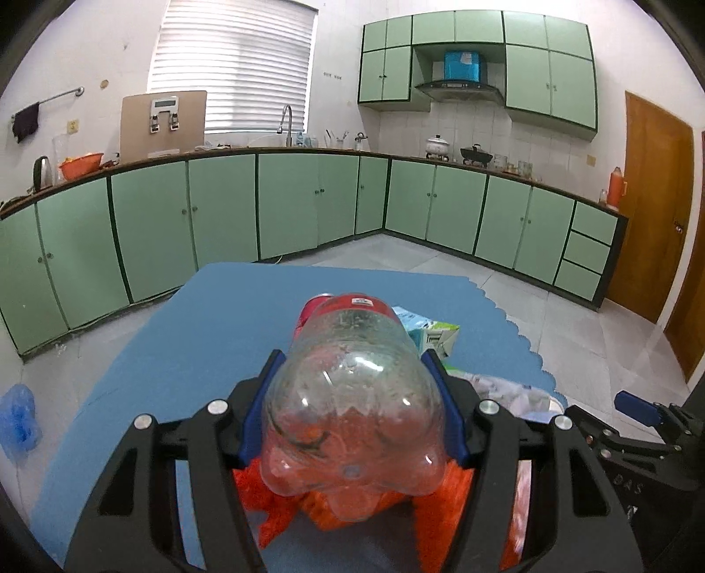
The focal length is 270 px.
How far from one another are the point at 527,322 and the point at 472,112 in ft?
6.902

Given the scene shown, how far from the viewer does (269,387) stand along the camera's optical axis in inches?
3.15

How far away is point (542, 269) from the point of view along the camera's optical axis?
173.9 cm

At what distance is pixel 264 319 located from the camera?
35.9 cm

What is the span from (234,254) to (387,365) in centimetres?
165.2

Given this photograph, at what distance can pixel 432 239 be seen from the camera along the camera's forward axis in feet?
7.660

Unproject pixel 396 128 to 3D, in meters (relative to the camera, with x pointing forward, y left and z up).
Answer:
(2.700, -0.477, 1.853)

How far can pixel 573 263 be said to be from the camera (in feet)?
5.052

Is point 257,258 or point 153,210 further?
point 257,258

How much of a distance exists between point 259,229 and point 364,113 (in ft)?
6.446

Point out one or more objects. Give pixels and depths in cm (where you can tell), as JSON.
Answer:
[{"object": "clear plastic bottle", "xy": [353, 397]}, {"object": "blue mat", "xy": [176, 352], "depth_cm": 27.4}]

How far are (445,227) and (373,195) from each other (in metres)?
0.702

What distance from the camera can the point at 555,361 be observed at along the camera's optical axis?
3.384 feet

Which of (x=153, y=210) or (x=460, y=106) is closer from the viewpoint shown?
(x=153, y=210)

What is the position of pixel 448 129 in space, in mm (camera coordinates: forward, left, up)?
(2329, -965, 1645)

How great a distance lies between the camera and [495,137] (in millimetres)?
2046

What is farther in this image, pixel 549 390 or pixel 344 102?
pixel 344 102

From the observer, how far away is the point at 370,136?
275.5 cm
